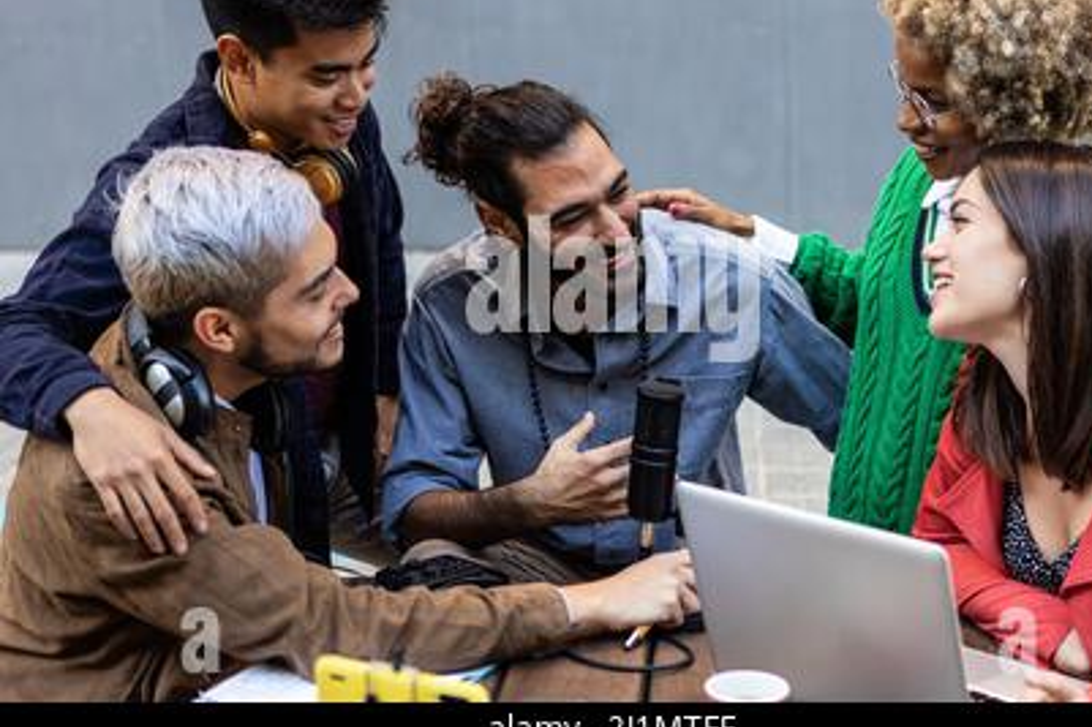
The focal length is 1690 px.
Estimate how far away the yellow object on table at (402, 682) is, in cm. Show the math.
Edge pixels: (314, 685), (486, 687)
Actual size ≈ 17.6 cm
Apparent size = √((486 - 314)² + (687 - 685)²) = 172 px
Depth = focal length · actual size / apparent size = 1690 · 17.6 / 172 = 172.9 cm
